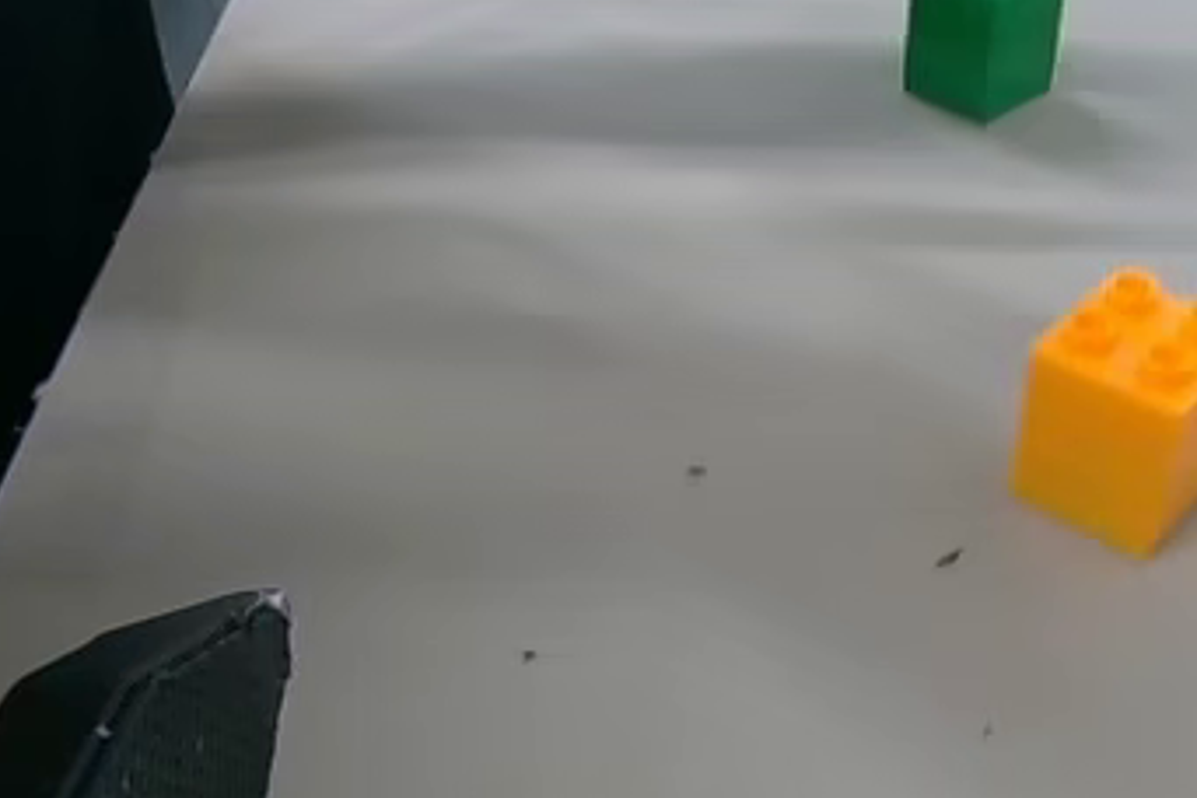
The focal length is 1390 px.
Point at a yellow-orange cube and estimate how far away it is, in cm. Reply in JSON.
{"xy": [1135, 386], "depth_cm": 23.8}
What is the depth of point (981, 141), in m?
0.37
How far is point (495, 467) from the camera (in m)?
0.28
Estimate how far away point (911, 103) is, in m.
0.38
